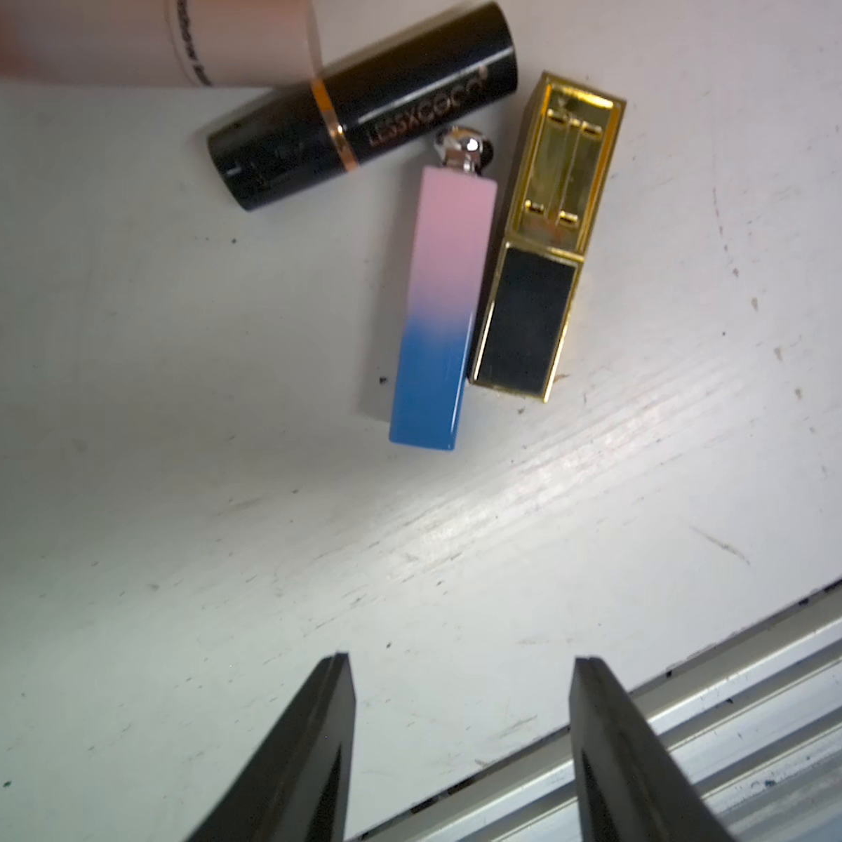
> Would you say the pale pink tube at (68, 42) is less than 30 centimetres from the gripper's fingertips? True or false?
True
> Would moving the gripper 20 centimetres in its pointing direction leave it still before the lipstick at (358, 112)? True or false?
False
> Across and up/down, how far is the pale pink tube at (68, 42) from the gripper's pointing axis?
9.6 centimetres left / 11.1 centimetres up
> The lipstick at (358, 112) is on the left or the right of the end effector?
left
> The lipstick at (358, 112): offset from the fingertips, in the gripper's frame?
3.0 centimetres left / 9.8 centimetres up / 7.2 centimetres forward
